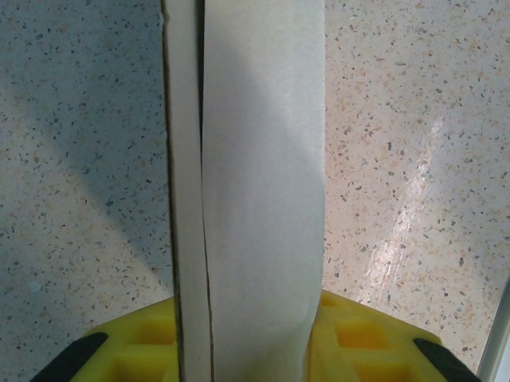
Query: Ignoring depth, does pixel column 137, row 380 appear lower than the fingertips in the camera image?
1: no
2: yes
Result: 2
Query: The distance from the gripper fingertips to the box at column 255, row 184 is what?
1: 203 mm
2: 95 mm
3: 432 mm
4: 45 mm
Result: 4
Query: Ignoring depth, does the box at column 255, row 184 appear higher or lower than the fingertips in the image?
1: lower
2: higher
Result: 2
